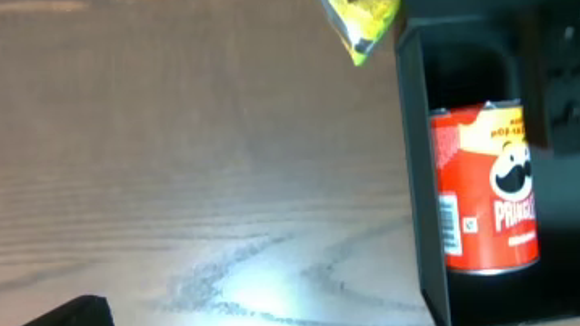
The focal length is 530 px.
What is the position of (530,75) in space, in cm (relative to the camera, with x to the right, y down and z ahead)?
(10.0, -3.6, 20.6)

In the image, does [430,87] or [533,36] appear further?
[430,87]

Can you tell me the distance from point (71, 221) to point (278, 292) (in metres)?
0.158

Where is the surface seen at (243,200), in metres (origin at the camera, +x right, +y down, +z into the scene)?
(-0.033, 0.027, 0.387)

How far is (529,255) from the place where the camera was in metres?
0.299

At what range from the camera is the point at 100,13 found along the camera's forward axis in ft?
1.265

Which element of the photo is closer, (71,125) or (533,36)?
(533,36)

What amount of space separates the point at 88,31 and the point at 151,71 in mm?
53

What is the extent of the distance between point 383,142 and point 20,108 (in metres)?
0.261

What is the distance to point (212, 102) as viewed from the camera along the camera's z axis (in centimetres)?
38.3

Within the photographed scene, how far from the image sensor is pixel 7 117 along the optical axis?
0.398 meters

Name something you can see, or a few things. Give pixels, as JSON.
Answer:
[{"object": "box", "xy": [420, 238]}]

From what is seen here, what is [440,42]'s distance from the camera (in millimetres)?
333

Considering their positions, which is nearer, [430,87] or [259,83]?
[430,87]

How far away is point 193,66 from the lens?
1.255 ft

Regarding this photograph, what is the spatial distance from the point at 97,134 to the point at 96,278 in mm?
104

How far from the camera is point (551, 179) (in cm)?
36.1

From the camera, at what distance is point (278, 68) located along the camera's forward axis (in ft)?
1.236
